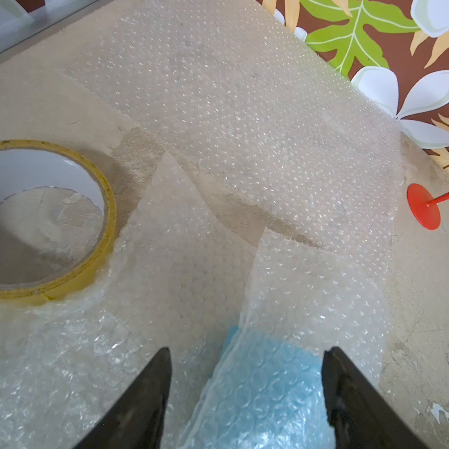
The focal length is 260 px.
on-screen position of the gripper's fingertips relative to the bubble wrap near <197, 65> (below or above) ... below
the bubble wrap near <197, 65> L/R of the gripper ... left
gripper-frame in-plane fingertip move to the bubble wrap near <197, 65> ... left 6 cm, up 10 cm
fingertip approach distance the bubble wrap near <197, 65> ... 28 cm
